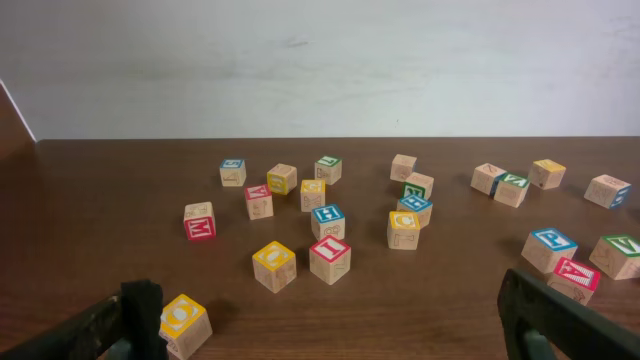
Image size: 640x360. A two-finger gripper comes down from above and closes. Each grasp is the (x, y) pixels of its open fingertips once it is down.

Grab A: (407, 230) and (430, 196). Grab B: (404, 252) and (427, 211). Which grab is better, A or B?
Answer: B

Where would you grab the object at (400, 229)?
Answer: [[380, 220], [435, 243]]

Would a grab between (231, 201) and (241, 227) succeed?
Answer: No

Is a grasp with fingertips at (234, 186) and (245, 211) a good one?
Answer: No

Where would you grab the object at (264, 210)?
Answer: [[237, 208], [282, 210]]

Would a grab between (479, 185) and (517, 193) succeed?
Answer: No

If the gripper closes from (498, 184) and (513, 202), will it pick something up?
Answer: No

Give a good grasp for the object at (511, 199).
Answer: [[468, 177], [531, 202]]

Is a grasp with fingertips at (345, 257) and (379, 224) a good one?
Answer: No

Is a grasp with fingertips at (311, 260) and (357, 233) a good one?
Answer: No

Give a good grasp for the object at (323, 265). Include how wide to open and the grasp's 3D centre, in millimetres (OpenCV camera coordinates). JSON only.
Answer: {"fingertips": [[307, 285], [356, 252]], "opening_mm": 68, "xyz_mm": [13, 88, 328]}

